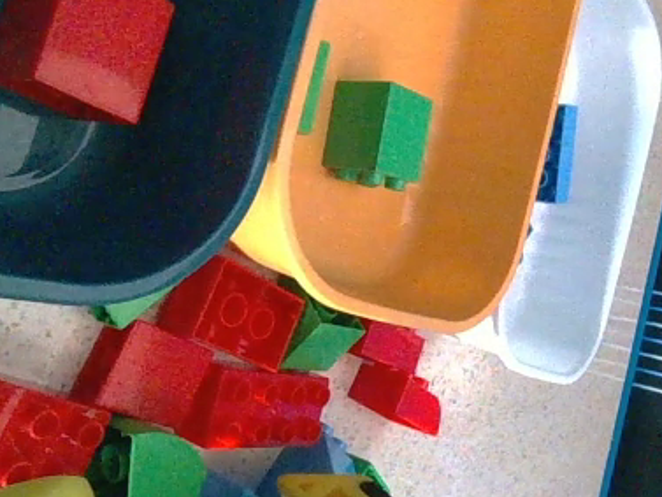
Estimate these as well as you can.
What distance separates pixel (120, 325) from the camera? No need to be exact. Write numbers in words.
Two hundred thirty-seven millimetres
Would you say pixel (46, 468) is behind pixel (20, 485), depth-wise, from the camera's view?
Yes
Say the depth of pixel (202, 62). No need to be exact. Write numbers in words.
Two hundred twenty-three millimetres
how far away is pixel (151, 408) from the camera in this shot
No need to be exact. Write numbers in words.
Two hundred fifty millimetres
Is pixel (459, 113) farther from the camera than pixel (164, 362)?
Yes
